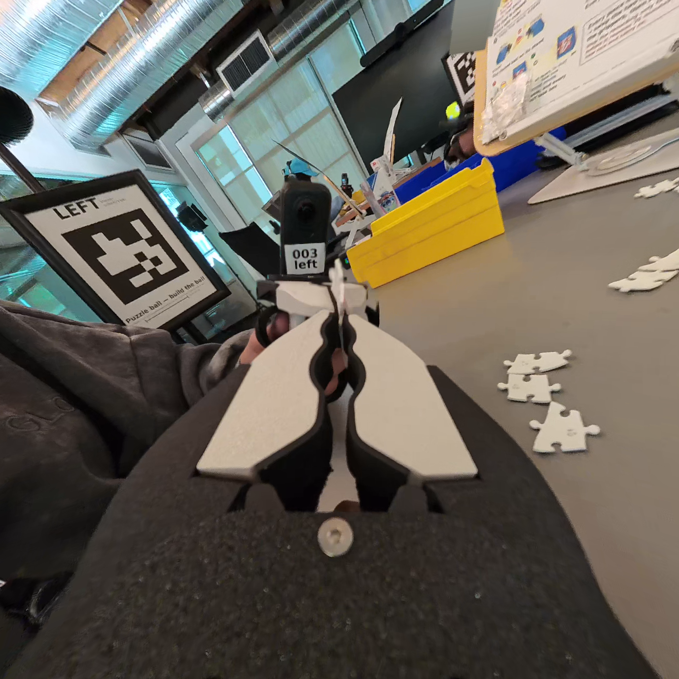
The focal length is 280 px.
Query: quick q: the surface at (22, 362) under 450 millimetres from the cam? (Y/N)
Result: Y
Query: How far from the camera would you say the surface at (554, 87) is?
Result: Roughly 40.4 centimetres from the viewpoint.
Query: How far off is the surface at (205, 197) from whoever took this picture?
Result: 481.6 centimetres from the camera.
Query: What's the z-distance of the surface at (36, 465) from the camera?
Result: Roughly 22.1 centimetres.
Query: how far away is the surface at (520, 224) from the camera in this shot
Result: Approximately 48.6 centimetres.
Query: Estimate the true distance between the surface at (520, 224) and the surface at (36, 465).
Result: My estimate is 67.1 centimetres.
